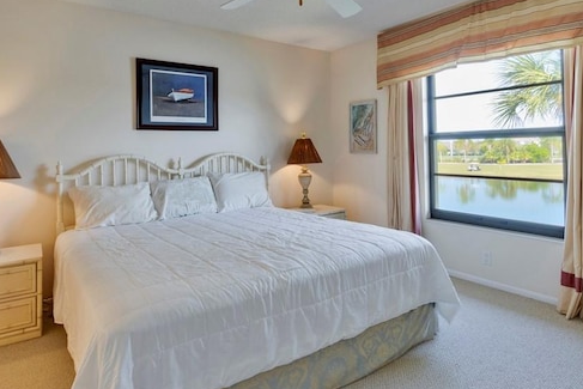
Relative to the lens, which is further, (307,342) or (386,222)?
(386,222)

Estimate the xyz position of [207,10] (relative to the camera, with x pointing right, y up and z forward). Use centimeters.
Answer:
(-76, 167, 330)

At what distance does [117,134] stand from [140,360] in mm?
2537

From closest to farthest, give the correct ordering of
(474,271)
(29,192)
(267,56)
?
1. (29,192)
2. (474,271)
3. (267,56)

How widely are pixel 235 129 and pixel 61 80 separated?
5.50 ft

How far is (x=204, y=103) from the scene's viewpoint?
3.83m

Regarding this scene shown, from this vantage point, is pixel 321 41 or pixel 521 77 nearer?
pixel 521 77

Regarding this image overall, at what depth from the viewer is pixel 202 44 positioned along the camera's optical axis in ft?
12.4

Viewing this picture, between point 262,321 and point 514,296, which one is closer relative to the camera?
point 262,321

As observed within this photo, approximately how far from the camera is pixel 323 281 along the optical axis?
1934 mm

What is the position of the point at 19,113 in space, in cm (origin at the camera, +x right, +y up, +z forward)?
(-216, 65, 293)

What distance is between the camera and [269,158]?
14.4ft

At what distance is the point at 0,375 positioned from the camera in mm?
2225

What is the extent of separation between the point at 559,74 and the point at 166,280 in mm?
3250

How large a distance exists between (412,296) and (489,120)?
2047 millimetres

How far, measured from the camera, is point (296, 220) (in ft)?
10.2

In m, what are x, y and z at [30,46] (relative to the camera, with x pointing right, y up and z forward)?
(-2.10, 1.20, 2.94)

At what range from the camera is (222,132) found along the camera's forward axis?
4008 mm

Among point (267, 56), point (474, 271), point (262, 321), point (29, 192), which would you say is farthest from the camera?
point (267, 56)

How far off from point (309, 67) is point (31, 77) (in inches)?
116

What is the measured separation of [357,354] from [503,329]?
1.27m

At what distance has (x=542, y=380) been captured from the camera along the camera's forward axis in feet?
7.05

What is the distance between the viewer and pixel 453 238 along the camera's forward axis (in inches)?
149
